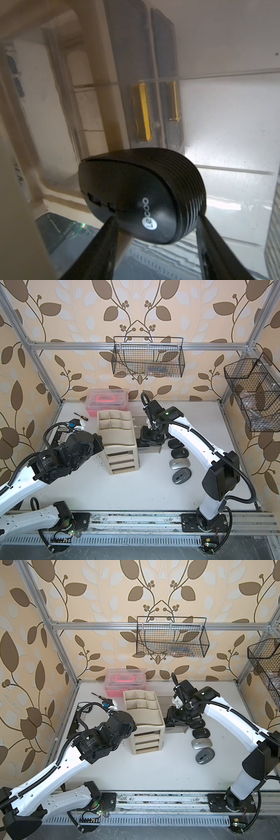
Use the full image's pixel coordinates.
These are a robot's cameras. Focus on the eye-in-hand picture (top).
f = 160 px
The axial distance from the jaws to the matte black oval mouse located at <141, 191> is 0.7 inches.
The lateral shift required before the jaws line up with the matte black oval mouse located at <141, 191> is 0.4 inches left.
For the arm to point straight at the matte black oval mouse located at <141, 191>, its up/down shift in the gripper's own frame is 0.4 inches up.
